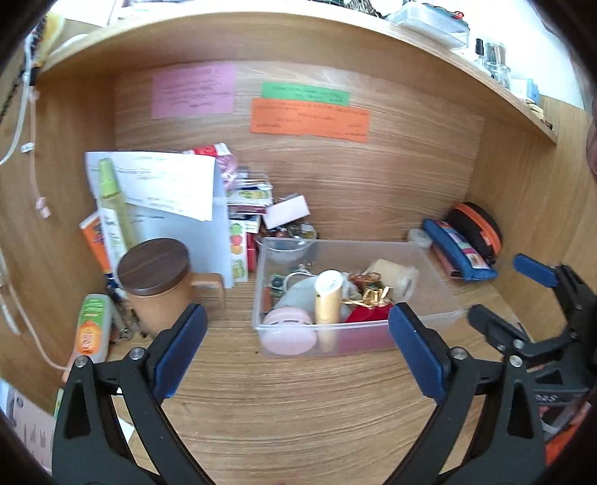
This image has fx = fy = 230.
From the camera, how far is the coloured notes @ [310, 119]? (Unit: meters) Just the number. 0.348
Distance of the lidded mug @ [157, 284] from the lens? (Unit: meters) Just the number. 0.184
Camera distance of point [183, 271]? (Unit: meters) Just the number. 0.206
